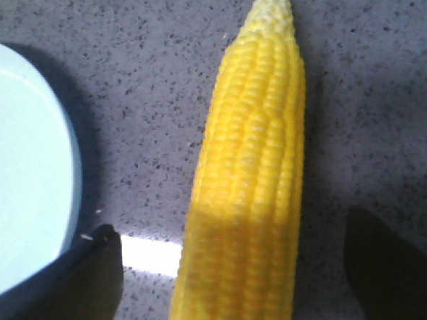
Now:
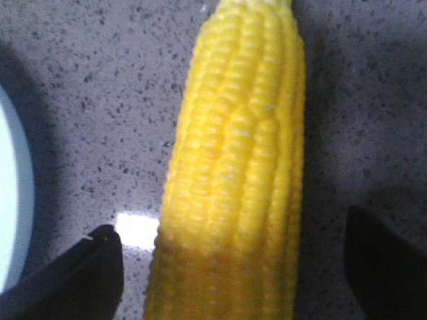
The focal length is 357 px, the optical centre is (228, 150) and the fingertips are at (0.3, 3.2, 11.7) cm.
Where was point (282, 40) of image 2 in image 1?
[288, 61]
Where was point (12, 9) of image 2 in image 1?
[66, 34]
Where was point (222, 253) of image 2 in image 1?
[242, 217]
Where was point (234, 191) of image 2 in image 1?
[252, 171]
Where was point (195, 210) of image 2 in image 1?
[222, 186]
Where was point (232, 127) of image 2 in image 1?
[250, 124]
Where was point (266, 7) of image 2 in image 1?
[275, 35]
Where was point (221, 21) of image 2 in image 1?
[241, 45]
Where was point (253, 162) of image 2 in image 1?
[266, 151]
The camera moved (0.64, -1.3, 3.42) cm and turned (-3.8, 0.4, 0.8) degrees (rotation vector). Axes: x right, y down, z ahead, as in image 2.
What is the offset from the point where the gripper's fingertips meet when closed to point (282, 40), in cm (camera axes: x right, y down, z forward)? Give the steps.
Same point in image 1: (288, 61)
Lens distortion: small
Without the rotation = (288, 61) rotated by (3.8, -0.4, -0.8) degrees = (285, 35)
Disparity in y = 35 - 40 = -5 px, too small to triangulate
Depth by eye: about 11.5 cm
Right of the camera = (x - centre x) * depth / focal length = (282 - 228) * 11.5 / 357 = 1.7 cm
Down from the camera = (y - centre y) * depth / focal length = (40 - 150) * 11.5 / 357 = -3.5 cm
Offset = (right, down, depth) - fingertips = (1.7, -3.5, 11.5) - (0.3, 3.2, 11.7) = (1.4, -6.7, -0.2) cm
Would the fingertips close on that exact spot? no
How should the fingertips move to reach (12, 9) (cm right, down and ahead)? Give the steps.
Same point in image 1: (66, 34)
Lens distortion: small
Without the rotation = (66, 34) rotated by (3.8, -0.4, -0.8) degrees = (57, 9)
Disparity in x = 57 - 12 = 45 px
Pixels from centre = 57 - 228 = -171 px
Depth = (focal length * move right - pixels from centre * move ahead) / disparity = (357 * 0.64 - (-171) * 3.42) / 45 = (228.48 - (-584.82)) / 45 = 813.3 / 45 = 18.1 cm
Right of the camera: about -10.8 cm
Down from the camera: about -7.1 cm
Offset = (right, down, depth) - fingertips = (-10.8, -7.1, 18.1) - (0.3, 3.2, 11.7) = (-11.1, -10.3, 6.4) cm
Would the fingertips close on that exact spot? no
